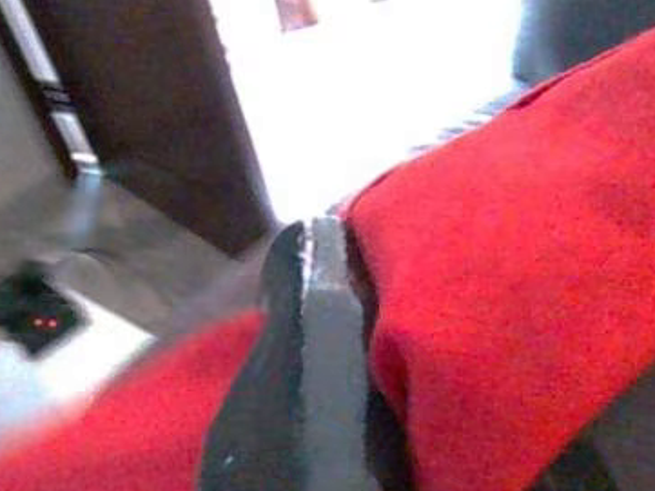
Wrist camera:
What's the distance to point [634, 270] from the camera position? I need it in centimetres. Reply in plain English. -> From the lens, point [634, 270] is about 6.3 cm away.
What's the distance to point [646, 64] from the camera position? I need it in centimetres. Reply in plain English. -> From the lens, point [646, 64] is about 8.1 cm away.
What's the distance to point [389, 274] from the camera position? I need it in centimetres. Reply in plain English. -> From the lens, point [389, 274] is about 6.9 cm away.
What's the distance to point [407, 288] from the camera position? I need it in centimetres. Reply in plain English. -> From the lens, point [407, 288] is about 6.5 cm away.
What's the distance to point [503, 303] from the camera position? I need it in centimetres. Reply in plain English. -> From the lens, point [503, 303] is about 6.1 cm away.
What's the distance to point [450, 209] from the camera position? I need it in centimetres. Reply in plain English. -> From the lens, point [450, 209] is about 7.4 cm away.
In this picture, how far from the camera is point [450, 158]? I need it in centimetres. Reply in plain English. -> In camera coordinates, point [450, 158] has a depth of 8.5 cm.
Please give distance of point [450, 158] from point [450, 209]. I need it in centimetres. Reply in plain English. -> The 3D distance between point [450, 158] and point [450, 209] comes to 1.3 cm.
